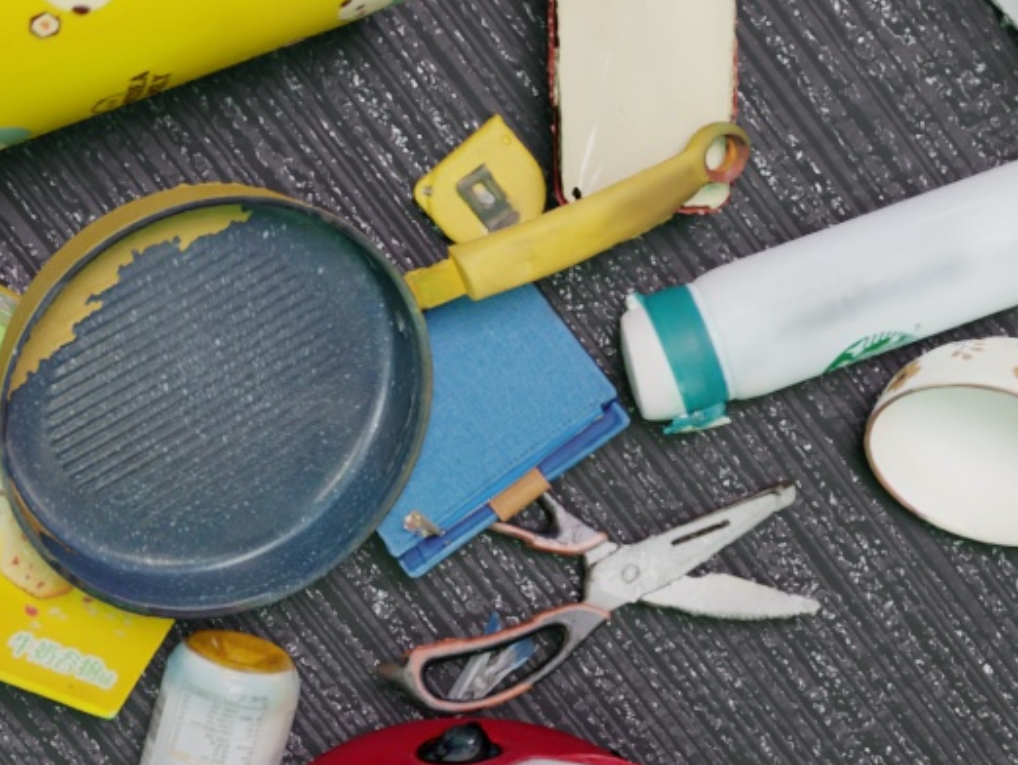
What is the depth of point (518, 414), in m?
0.845
